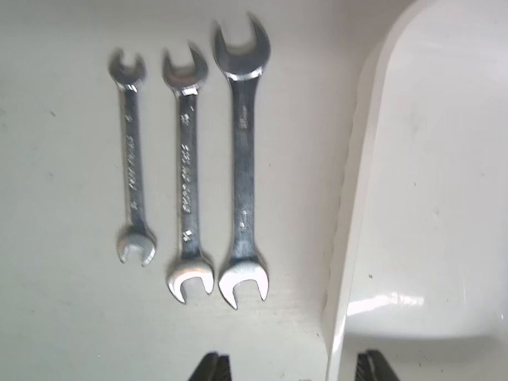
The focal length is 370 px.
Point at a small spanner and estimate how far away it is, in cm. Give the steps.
Position in the image: (133, 239)
Opposite edges: (128, 67), (136, 249)
Size in the image = sqrt((136 - 128)^2 + (249 - 67)^2) = 182 px
Real size ≈ 10.7 cm
Depth = focal length * real size / size in the image = 370 * 10.7 / 182 = 21.8 cm
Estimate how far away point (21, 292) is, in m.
0.23
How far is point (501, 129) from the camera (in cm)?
26.3
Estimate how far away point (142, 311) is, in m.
0.24
